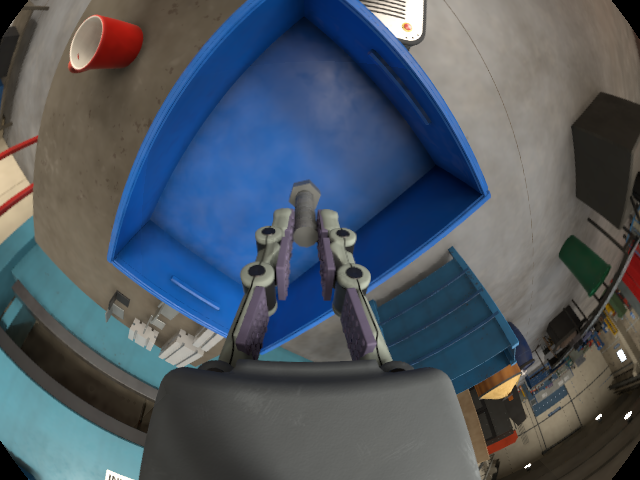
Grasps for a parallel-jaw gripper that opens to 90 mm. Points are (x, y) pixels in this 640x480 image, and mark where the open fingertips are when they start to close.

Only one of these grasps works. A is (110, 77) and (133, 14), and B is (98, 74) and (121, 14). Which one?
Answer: B

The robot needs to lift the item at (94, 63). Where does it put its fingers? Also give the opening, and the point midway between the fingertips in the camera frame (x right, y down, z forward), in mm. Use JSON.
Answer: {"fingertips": [[91, 73], [112, 14]], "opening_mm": 90, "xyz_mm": [-297, -266, 113]}

